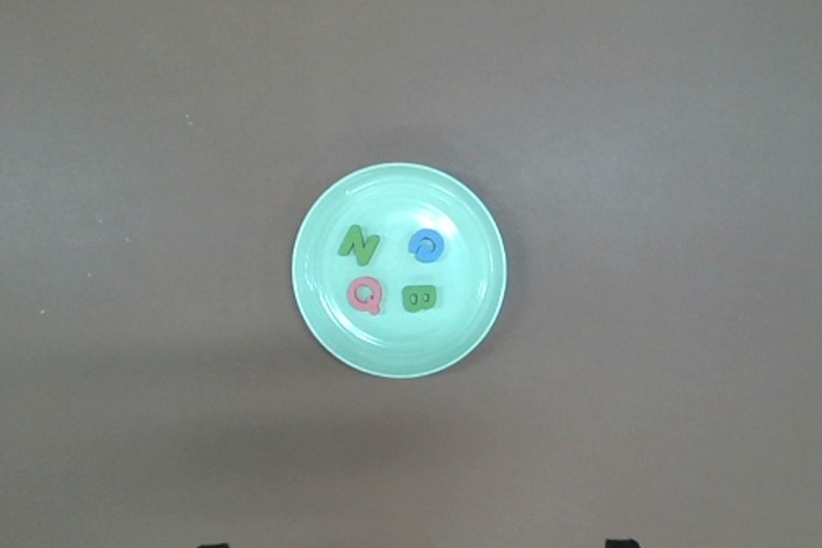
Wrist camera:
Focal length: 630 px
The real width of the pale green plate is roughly 19.9 centimeters.
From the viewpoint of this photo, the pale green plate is 60.4 centimeters away.
